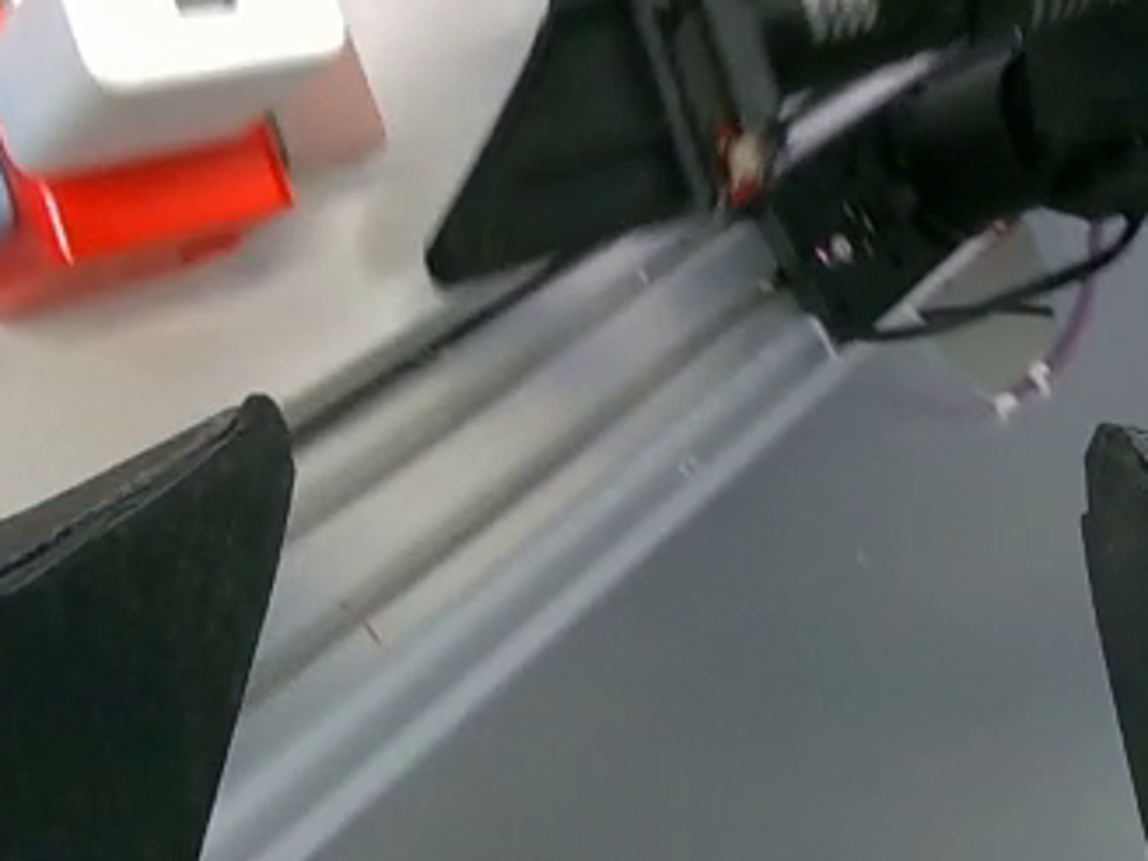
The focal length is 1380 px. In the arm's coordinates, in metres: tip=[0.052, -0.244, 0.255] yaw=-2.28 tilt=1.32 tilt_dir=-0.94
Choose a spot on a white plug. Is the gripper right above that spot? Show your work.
White plug: at (159, 33)
Spot straight below the gripper: (29, 614)
Error right in the picture ≈ -0.027 m, after correcting for the viewing angle (in raw pixels, the point is right of the landing spot)
Error up in the picture ≈ 0.096 m
Picture right, in the arm's axes = (cos(yaw), sin(yaw)) = (cos(-2.28), sin(-2.28)) = (-0.651, -0.759)
Picture up, in the arm's axes = (-sin(yaw), cos(yaw)) = (0.759, -0.651)
Move = error right × picture right + error up × picture up = -0.027 × (-0.651, -0.759) + 0.096 × (0.759, -0.651) = (0.090, -0.042) m
New position = tip + move = (0.052, -0.244) + (0.090, -0.042) = (0.142, -0.286) m
Distance to move = √(0.090² + (-0.042)²) = 0.099 m
Lined up (within 0.02 m)? 0.099 ≥ 0.02, so no
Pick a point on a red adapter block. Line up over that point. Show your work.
Red adapter block: at (96, 232)
Spot straight below the gripper: (29, 614)
Error right in the picture ≈ -0.017 m, after correcting for the viewing angle (in raw pixels, the point is right of the landing spot)
Error up in the picture ≈ 0.074 m
Picture right, in the arm's axes = (cos(yaw), sin(yaw)) = (cos(-2.28), sin(-2.28)) = (-0.651, -0.759)
Picture up, in the arm's axes = (-sin(yaw), cos(yaw)) = (0.759, -0.651)
Move = error right × picture right + error up × picture up = -0.017 × (-0.651, -0.759) + 0.074 × (0.759, -0.651) = (0.067, -0.035) m
New position = tip + move = (0.052, -0.244) + (0.067, -0.035) = (0.119, -0.279) m
Distance to move = √(0.067² + (-0.035)²) = 0.076 m
Lined up to begin with (within 0.02 m)? 0.076 ≥ 0.02, so no
